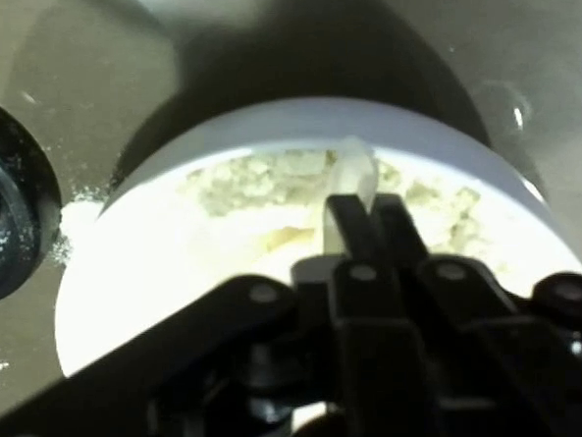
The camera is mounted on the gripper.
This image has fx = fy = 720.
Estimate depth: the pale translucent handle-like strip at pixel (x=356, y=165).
7.1 inches.
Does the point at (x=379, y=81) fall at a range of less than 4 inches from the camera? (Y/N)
N.
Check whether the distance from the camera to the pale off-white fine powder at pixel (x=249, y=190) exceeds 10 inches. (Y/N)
N.
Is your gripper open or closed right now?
Mostly closed, fingers close together
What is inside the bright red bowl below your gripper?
The bowl is white rather than red, and it holds a pale, crumbly substance.
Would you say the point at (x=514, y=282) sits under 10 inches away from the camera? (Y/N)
Y.
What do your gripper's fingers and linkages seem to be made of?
They look like dark plastic or metal parts joined with metal fasteners.
